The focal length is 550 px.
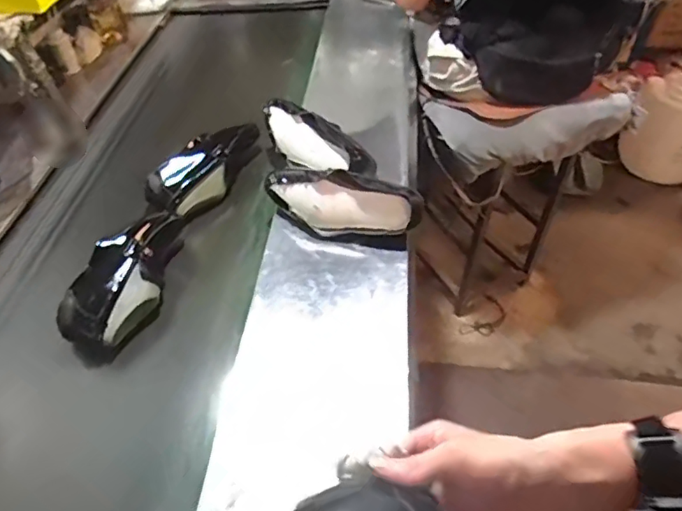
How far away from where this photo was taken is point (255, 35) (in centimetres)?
161.7

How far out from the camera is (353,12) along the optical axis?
1.58 meters

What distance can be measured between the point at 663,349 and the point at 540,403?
398 millimetres

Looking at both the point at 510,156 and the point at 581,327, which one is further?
the point at 581,327

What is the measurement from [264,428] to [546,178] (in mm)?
1630

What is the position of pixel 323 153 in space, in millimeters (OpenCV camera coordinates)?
(-31, -183, 990)

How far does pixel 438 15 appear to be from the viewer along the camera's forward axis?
4.407 feet

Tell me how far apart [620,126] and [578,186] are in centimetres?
73.6

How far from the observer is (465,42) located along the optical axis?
3.918 feet

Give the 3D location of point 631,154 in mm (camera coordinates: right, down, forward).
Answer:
(996, -345, 1898)

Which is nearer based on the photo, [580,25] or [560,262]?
[580,25]

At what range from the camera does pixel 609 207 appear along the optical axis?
1.96 metres

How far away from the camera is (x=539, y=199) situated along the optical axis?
2.01m

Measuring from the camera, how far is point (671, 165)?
6.085 feet

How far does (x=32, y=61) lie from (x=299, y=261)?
0.60 m

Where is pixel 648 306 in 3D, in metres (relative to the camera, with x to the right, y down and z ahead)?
(0.961, 0.159, 1.727)

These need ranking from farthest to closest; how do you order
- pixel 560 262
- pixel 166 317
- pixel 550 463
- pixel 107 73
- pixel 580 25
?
pixel 560 262
pixel 107 73
pixel 580 25
pixel 166 317
pixel 550 463

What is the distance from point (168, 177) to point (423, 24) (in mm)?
790

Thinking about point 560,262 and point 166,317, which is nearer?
point 166,317

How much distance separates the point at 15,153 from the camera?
3.375ft

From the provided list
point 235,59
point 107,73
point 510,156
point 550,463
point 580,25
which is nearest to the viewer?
point 550,463

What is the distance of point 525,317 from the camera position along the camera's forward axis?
1.79 meters

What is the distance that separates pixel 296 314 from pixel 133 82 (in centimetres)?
106.5
